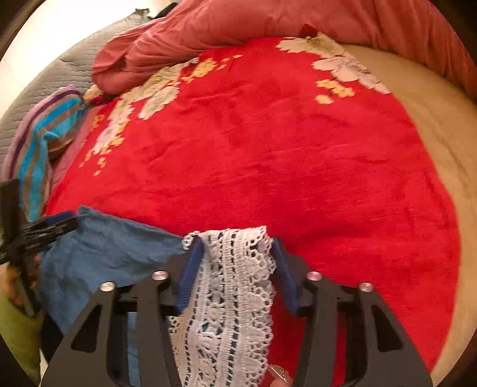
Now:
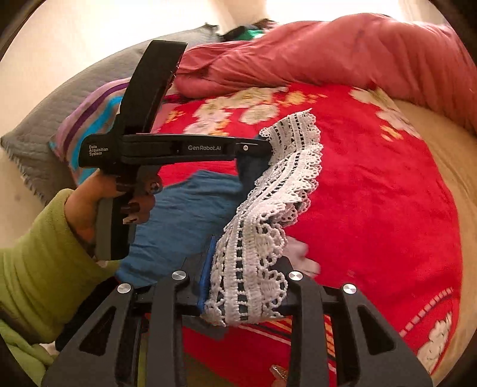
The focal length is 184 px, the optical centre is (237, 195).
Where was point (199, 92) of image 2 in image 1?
[116, 87]
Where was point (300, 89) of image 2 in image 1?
[212, 55]
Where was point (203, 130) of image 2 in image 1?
[107, 139]
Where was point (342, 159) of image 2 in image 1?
[233, 157]
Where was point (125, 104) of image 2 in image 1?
moved
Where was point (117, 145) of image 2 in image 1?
moved
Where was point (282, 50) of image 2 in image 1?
[192, 16]
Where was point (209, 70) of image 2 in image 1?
[125, 61]
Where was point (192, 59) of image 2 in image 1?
[108, 54]
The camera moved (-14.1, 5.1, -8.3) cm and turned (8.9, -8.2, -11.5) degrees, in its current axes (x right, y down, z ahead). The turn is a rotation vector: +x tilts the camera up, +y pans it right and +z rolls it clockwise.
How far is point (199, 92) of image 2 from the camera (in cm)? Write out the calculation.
Same point in image 1: (116, 87)
Lens distortion: too large to triangulate
Depth ~ 77.4 cm
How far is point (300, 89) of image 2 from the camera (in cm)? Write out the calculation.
Same point in image 1: (212, 55)
Lens distortion: too large to triangulate
Depth ~ 48.0 cm
